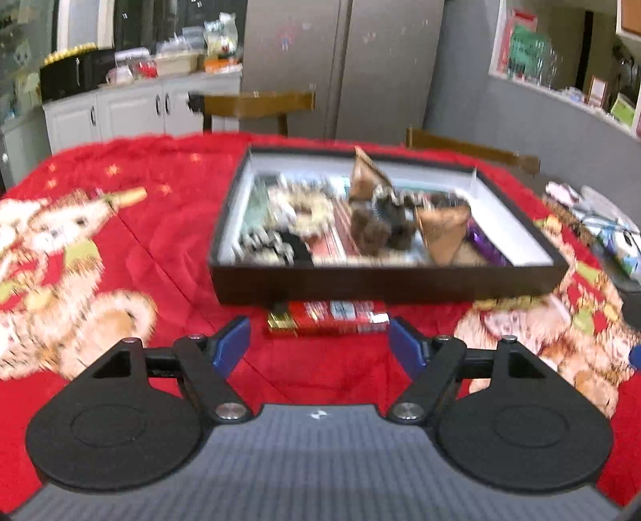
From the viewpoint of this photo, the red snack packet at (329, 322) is 19.6cm away.
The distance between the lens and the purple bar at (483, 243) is 28.5cm.
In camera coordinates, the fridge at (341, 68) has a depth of 120.1cm.
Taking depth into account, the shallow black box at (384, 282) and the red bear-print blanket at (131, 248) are 22.6cm apart.
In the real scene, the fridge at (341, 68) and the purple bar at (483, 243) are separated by 124.4cm, point to point.
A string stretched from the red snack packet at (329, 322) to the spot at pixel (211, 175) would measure 26.8cm.
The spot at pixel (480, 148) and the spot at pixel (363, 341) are 77.6cm apart.
